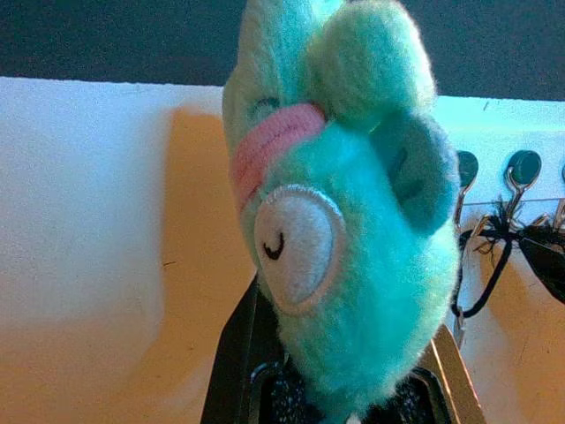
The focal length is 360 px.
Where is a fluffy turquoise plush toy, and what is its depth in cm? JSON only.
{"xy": [343, 203], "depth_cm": 5.9}
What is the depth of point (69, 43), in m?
0.118
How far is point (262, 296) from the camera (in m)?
0.074
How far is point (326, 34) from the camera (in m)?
0.065
